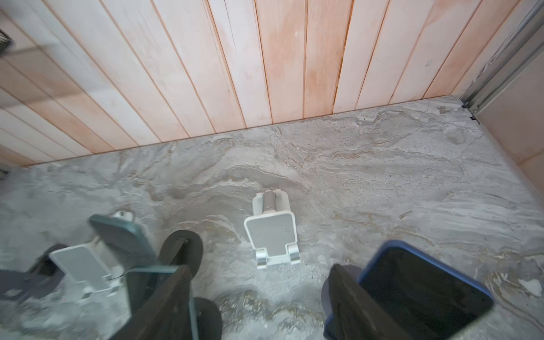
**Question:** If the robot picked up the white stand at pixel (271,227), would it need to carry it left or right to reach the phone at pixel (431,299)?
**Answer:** Right

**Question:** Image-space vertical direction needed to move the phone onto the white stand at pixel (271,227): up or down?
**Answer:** Up

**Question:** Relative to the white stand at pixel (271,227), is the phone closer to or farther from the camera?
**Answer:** Closer

